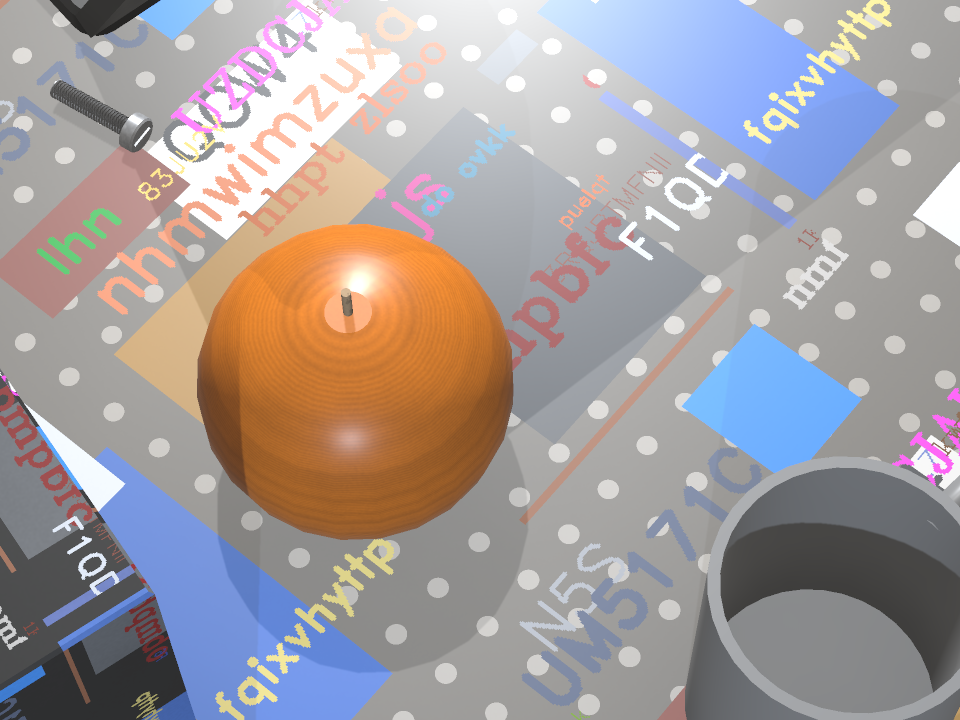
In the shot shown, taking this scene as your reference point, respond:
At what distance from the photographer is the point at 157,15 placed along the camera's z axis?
767 millimetres

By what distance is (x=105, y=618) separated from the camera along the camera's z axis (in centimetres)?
46.0

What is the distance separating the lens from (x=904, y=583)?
64.8 cm

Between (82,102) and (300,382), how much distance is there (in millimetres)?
160

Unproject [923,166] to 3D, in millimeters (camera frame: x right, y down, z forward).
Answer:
(131, -57, 740)

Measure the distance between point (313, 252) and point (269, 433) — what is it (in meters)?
0.049

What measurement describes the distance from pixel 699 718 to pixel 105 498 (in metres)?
0.176

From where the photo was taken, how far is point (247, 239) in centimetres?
73.0

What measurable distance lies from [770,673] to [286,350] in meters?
0.155

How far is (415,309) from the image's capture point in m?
0.634

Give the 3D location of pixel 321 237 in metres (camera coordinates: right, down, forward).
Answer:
(-0.041, -0.032, 0.650)

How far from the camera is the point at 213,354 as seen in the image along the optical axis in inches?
25.40

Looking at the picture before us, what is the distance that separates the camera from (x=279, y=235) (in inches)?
28.76

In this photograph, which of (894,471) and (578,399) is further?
(578,399)

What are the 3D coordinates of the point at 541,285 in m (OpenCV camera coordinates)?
(0.018, -0.021, 0.722)

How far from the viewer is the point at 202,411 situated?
654 mm

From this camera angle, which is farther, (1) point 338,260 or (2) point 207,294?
(2) point 207,294

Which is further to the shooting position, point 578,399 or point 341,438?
point 578,399

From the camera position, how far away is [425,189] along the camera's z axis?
737mm

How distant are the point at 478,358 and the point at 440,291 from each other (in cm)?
2.0

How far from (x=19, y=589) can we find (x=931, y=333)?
13.12 inches
